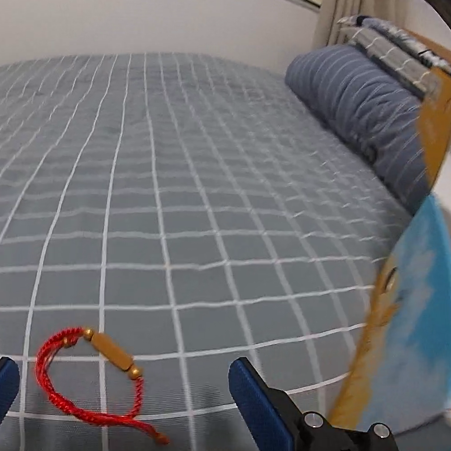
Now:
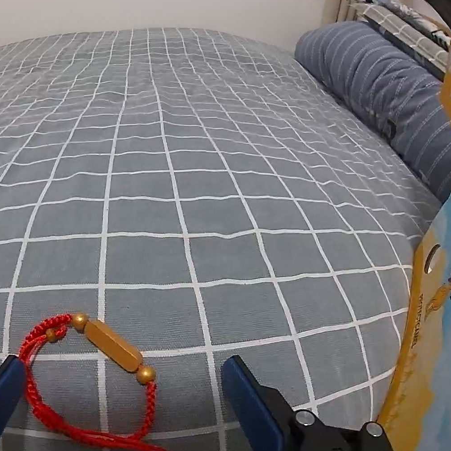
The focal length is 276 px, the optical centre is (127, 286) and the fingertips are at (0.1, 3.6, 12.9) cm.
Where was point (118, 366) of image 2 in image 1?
[115, 365]
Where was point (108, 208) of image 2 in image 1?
[106, 242]
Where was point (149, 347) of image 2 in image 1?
[137, 353]
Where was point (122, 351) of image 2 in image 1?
[119, 355]
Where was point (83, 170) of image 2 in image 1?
[85, 205]
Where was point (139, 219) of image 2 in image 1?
[131, 252]
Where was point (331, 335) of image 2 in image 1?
[284, 346]
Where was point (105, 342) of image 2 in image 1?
[106, 348]
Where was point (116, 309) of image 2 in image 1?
[112, 325]
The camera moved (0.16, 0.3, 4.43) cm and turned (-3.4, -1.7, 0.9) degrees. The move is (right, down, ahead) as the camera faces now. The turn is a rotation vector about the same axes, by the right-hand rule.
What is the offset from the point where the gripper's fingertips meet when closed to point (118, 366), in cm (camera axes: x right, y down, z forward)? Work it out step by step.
Match in image 1: (115, 365)
Lens distortion: small
With the camera's turn undone = (115, 365) rotated by (3.4, 1.7, -0.9) degrees = (124, 348)
Shift in y = 348 − 366 = -18 px
Pixels from centre = 348 − 286 = 62 px
Depth = (focal length × move down − pixels from centre × move ahead) / shift = (276 × 0.3 − 62 × 4.43) / (-18) = (82.8 − 274.66) / (-18) = -191.86 / (-18) = 10.7 cm
Right of the camera = (x − centre x) × depth / focal length = (118 − 127) × 10.7 / 276 = -0.3 cm
Down from the camera = (y − centre y) × depth / focal length = (366 − 286) × 10.7 / 276 = 3.1 cm
From the fingertips = (right, down, depth) − fingertips = (-0.3, 3.1, 10.7) − (0.1, 3.6, 12.9) = (-0.4, -0.5, -2.2) cm
Would closing now pinch that exact spot? maybe
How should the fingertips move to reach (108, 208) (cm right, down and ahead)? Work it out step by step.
Match in image 1: (106, 242)
Lens distortion: too large to triangulate
Depth by eye ≈ 17.9 cm
Right of the camera ≈ -1.3 cm
Down from the camera ≈ -5.2 cm
From the fingertips = (right, down, depth) − fingertips = (-1.3, -5.2, 17.9) − (0.1, 3.6, 12.9) = (-1.4, -8.8, 5.0) cm
Would closing now pinch that exact spot? no
